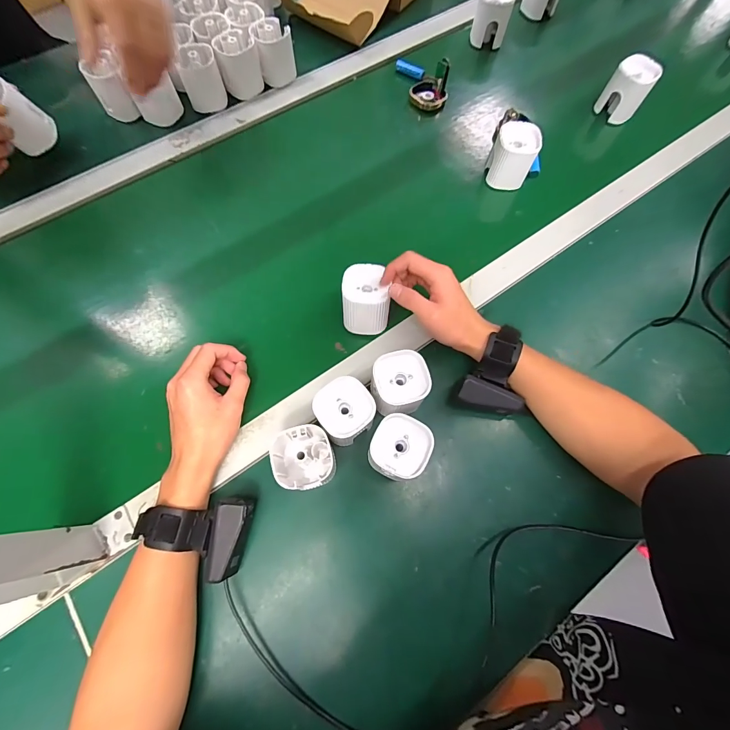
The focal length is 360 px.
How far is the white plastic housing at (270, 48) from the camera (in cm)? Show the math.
Opposite edges: (265, 17), (284, 86)
True span: about 11.2 cm
Span in pixels = sqrt((284 - 265)^2 + (86 - 17)^2) = 72 px
Depth = focal length * true span / span in pixels = 360 * 11.2 / 72 = 56.0 cm
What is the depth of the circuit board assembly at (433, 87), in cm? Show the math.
Opposite edges: (409, 101), (449, 64)
True span: about 8.8 cm
Span in pixels = sqrt((449 - 409)^2 + (101 - 64)^2) = 54 px
Depth = focal length * true span / span in pixels = 360 * 8.8 / 54 = 58.7 cm
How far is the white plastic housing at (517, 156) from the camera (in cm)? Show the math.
Opposite edges: (529, 122), (497, 190)
True span: about 10.6 cm
Span in pixels = sqrt((529 - 497)^2 + (190 - 122)^2) = 75 px
Depth = focal length * true span / span in pixels = 360 * 10.6 / 75 = 50.9 cm
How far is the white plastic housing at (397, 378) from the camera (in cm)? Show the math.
Opposite edges: (402, 349), (402, 413)
True span: about 6.8 cm
Span in pixels = 413 - 349 = 64 px
Depth = focal length * true span / span in pixels = 360 * 6.8 / 64 = 38.2 cm
